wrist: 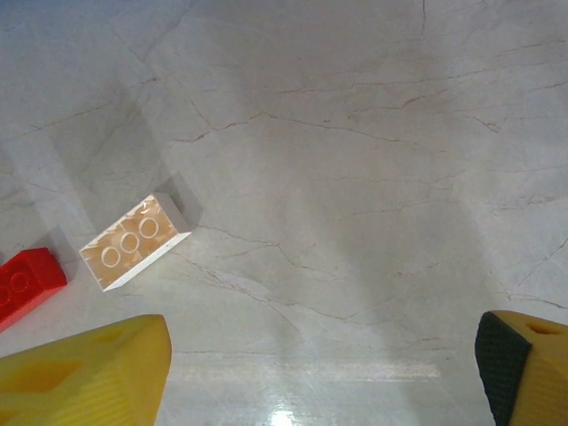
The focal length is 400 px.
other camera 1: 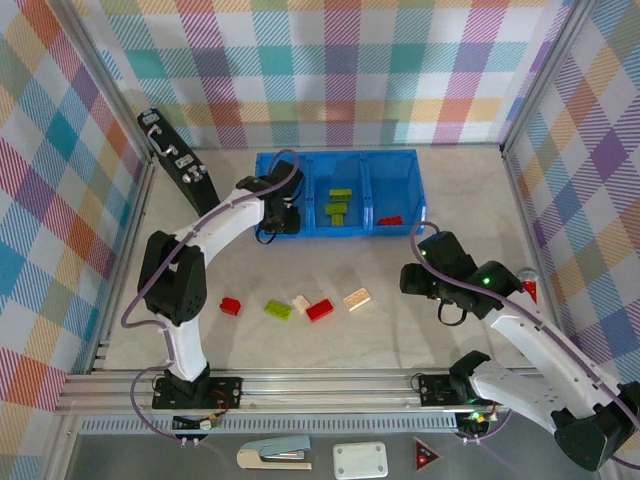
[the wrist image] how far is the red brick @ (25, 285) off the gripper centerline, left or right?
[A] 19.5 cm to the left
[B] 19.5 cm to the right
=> A
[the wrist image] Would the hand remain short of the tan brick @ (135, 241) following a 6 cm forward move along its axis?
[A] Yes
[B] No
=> A
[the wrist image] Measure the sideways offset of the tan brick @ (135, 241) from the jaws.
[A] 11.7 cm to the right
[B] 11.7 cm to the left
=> B
